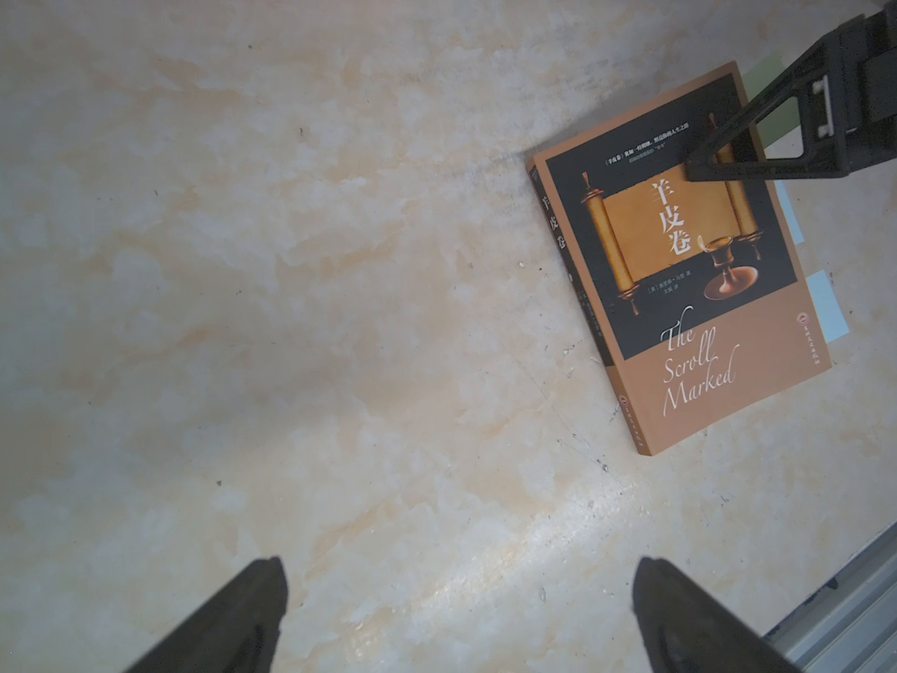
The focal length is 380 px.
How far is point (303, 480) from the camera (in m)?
0.204
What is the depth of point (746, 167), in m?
0.224
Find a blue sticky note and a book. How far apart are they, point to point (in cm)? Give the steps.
Blue sticky note: pixel (830, 314), depth ≈ 29.4 cm
Book: pixel (688, 279), depth ≈ 25.2 cm
Difference across the image ≈ 14.0 cm
Depth difference = 29.4 - 25.2 = 4.2 cm
Distance = sqrt(difference across the image^2 + depth difference^2) = sqrt(14.0^2 + 4.2^2) = 14.6 cm
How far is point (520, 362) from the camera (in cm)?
24.3
